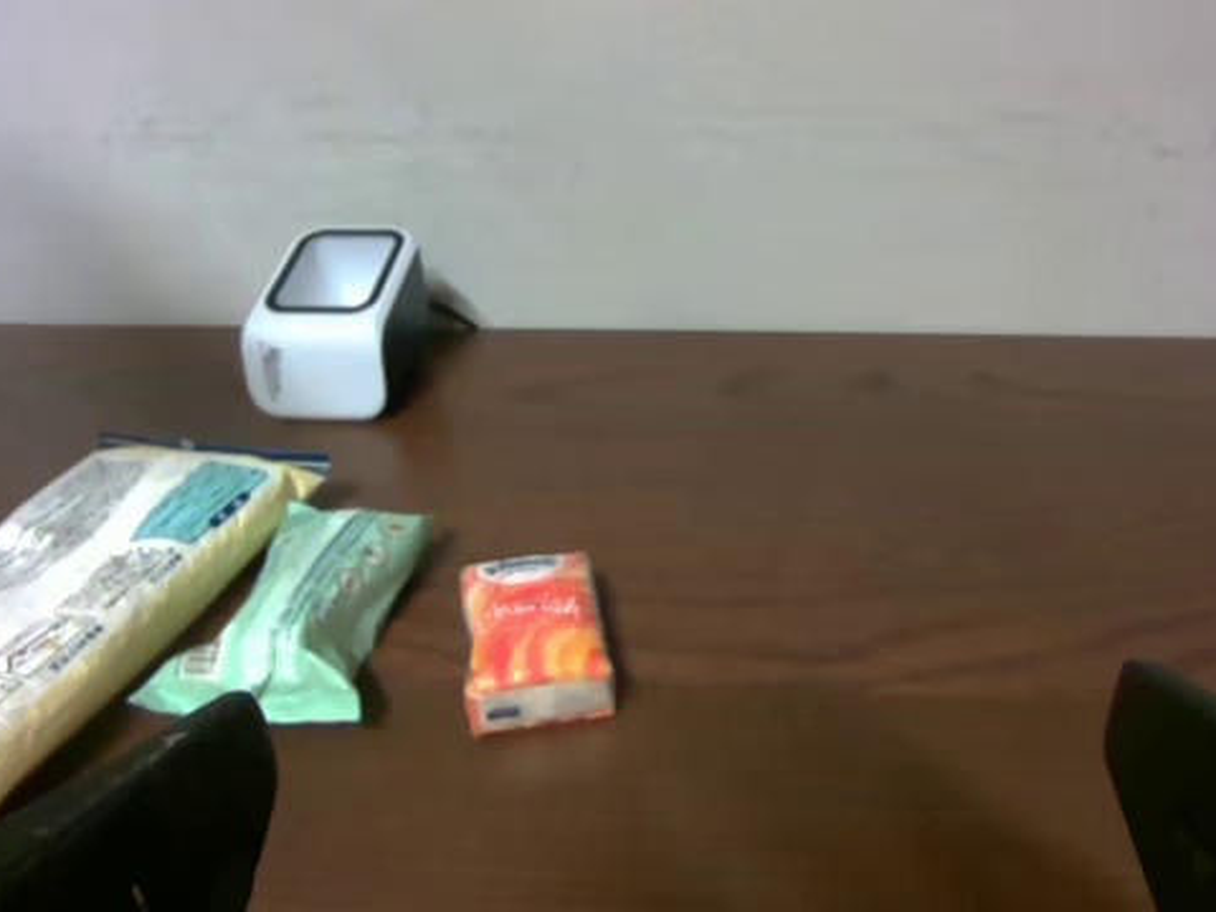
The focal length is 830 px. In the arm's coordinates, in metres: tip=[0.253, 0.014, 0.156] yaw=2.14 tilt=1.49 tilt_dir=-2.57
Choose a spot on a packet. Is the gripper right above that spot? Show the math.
Packet: at (538, 659)
Where the gripper would land: below the picture
Gap right in the picture ≈ -0.049 m
Gap up in the picture ≈ 0.152 m
Picture right, in the arm's axes = (cos(yaw), sin(yaw)) = (cos(2.14), sin(2.14)) = (-0.539, 0.842)
Picture up, in the arm's axes = (-sin(yaw), cos(yaw)) = (-0.842, -0.539)
Move = gap right × picture right + gap up × picture up = -0.049 × (-0.539, 0.842) + 0.152 × (-0.842, -0.539) = (-0.102, -0.123) m
Goal = tip + move = (0.253, 0.014) + (-0.102, -0.123) = (0.151, -0.109) m
Length of the move = √((-0.102)² + (-0.123)²) = 0.160 m
Lined up (within 0.02 m)? 0.160 ≥ 0.02, so no
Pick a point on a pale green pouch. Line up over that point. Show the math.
Pale green pouch: at (297, 642)
Where the gripper would land: below the picture
Gap right in the picture ≈ -0.134 m
Gap up in the picture ≈ 0.156 m
Picture right, in the arm's axes = (cos(yaw), sin(yaw)) = (cos(2.14), sin(2.14)) = (-0.539, 0.842)
Picture up, in the arm's axes = (-sin(yaw), cos(yaw)) = (-0.842, -0.539)
Move = gap right × picture right + gap up × picture up = -0.134 × (-0.539, 0.842) + 0.156 × (-0.842, -0.539) = (-0.059, -0.197) m
Goal = tip + move = (0.253, 0.014) + (-0.059, -0.197) = (0.194, -0.183) m
Length of the move = √((-0.059)² + (-0.197)²) = 0.206 m
Lined up before the move (within 0.02 m)? 0.206 ≥ 0.02, so no
